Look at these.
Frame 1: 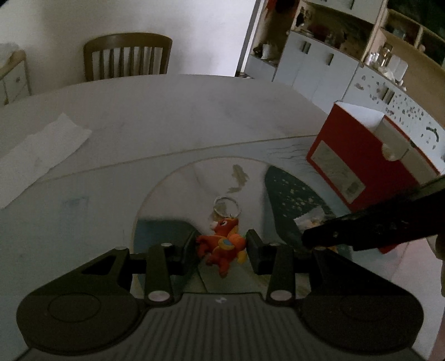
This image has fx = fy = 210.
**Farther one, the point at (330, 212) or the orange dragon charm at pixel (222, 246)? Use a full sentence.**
Between the point at (330, 212) and the orange dragon charm at pixel (222, 246), the more distant from the lens is the point at (330, 212).

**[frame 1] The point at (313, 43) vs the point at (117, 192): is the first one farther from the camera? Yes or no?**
yes

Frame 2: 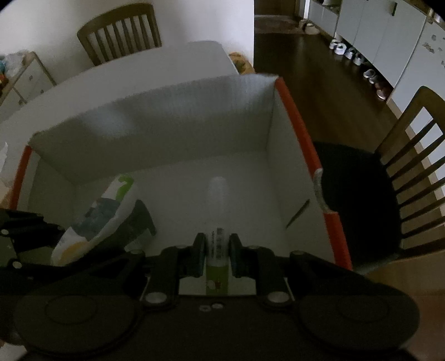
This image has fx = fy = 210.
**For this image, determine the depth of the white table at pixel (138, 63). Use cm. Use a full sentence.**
The camera's distance to the white table at pixel (138, 63) comes out to 36.7 cm.

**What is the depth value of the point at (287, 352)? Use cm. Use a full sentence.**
The camera sees the point at (287, 352) at a depth of 3.4 cm.

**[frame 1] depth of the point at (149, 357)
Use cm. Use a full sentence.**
The point at (149, 357) has a depth from the camera of 3.3 cm.

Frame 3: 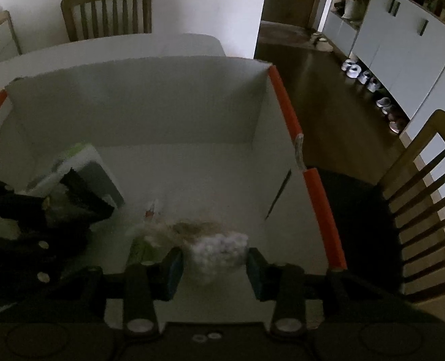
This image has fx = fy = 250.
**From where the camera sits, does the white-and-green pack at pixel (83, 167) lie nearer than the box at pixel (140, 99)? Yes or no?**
yes

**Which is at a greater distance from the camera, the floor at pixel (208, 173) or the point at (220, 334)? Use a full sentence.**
Out of the floor at pixel (208, 173) and the point at (220, 334), the one further from the camera is the floor at pixel (208, 173).

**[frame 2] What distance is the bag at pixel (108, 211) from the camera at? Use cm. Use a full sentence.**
By my estimate, the bag at pixel (108, 211) is 14.8 cm from the camera.

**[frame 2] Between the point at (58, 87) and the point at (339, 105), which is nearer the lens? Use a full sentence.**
Between the point at (339, 105) and the point at (58, 87), the lens is nearest to the point at (58, 87).

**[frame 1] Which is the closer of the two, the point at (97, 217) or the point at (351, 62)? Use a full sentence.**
When the point at (97, 217) and the point at (351, 62) are compared by distance to the camera, the closer is the point at (97, 217).

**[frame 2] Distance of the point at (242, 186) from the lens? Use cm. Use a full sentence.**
The point at (242, 186) appears at a camera distance of 23.1 cm.

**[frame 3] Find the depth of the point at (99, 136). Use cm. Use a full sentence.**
The distance between the lens and the point at (99, 136) is 25.8 cm.

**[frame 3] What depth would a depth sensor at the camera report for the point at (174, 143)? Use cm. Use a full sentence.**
The point at (174, 143) has a depth from the camera of 28.3 cm.

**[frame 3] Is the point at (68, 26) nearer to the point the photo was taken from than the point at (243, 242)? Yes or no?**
no

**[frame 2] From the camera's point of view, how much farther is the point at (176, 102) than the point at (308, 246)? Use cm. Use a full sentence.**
The distance from the camera to the point at (176, 102) exceeds that to the point at (308, 246) by 2.5 cm.

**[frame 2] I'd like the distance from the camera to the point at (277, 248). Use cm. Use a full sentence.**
In camera coordinates, the point at (277, 248) has a depth of 20.1 cm.

